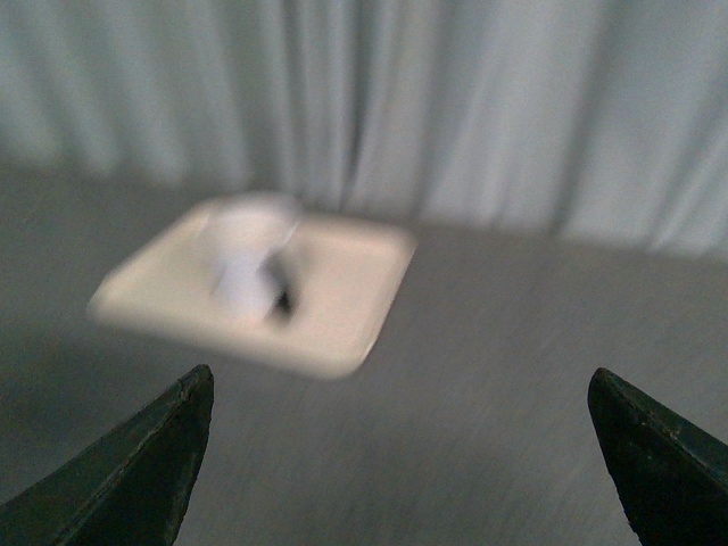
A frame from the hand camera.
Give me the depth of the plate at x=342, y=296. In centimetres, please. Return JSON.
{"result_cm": 41.4}

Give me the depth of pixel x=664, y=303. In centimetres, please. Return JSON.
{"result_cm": 41.8}

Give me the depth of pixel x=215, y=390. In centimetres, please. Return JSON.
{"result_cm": 34.5}

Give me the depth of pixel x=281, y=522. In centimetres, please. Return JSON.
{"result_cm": 27.3}

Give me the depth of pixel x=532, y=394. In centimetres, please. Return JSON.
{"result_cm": 34.1}

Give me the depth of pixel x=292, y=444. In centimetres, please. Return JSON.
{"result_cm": 31.1}

